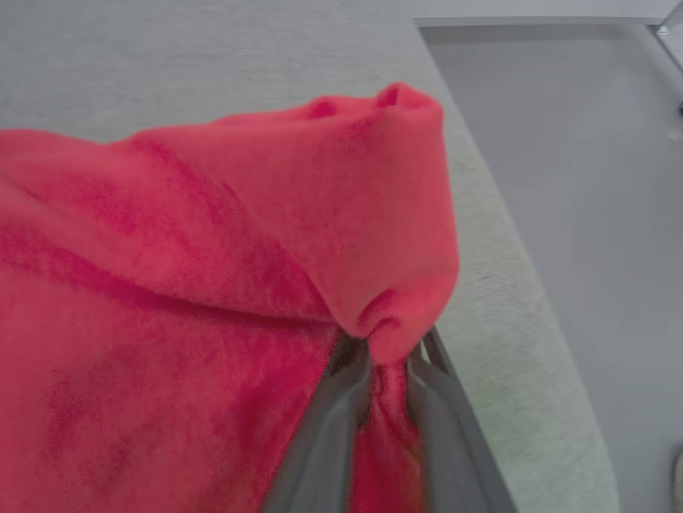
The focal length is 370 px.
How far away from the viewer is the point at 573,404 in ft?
0.535

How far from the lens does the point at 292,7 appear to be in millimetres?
237

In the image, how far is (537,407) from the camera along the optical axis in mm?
159

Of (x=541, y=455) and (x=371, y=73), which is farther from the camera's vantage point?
(x=371, y=73)

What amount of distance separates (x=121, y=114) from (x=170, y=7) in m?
0.088

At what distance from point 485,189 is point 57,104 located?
217 millimetres

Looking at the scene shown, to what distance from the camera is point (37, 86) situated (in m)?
0.182

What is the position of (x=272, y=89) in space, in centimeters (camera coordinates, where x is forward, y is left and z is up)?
(20.1, 3.7, 9.1)

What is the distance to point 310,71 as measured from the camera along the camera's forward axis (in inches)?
8.34

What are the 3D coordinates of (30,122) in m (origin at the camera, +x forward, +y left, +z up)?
(0.173, 0.140, 0.060)

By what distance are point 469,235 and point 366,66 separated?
121 mm

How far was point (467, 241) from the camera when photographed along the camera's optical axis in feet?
0.606

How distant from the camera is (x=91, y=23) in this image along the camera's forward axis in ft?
0.673

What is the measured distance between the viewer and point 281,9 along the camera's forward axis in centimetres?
23.4

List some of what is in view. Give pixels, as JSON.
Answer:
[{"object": "red garment", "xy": [164, 268]}]

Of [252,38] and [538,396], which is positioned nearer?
[538,396]

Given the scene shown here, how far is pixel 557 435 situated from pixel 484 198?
4.79 inches
